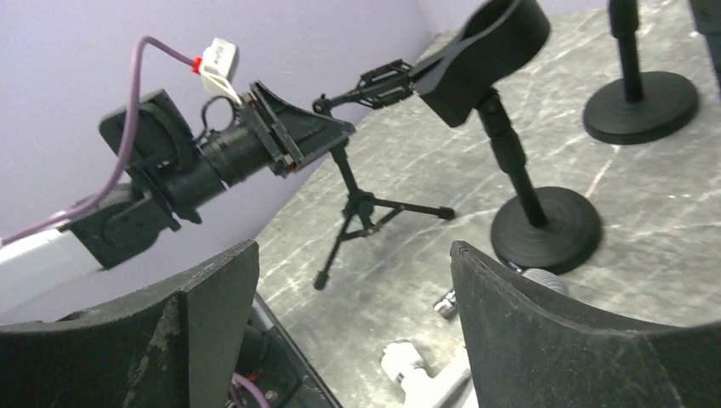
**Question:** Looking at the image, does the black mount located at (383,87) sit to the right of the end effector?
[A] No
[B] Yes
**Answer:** B

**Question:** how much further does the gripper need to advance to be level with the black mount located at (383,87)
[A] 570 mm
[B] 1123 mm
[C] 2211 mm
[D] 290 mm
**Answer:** D

